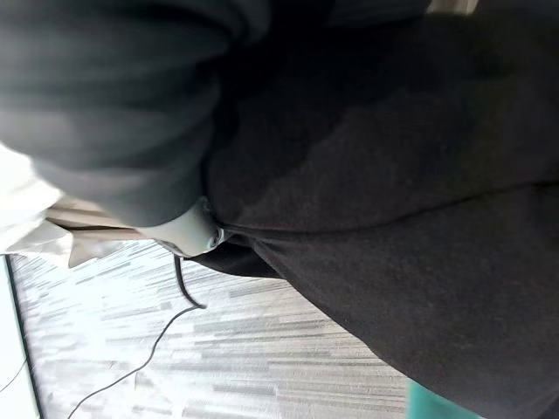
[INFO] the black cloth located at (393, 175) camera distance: 3.5 in
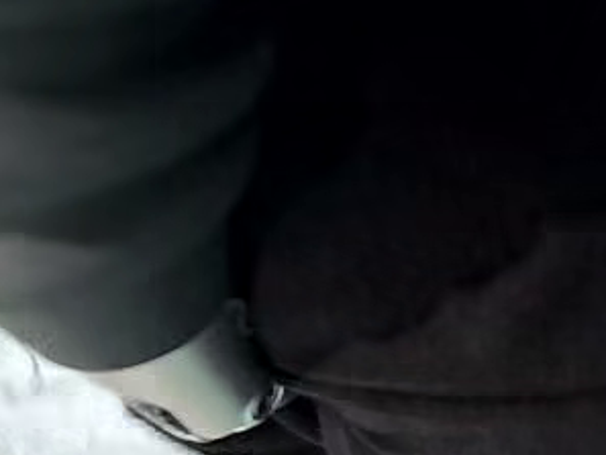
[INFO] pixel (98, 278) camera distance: 2.9 in
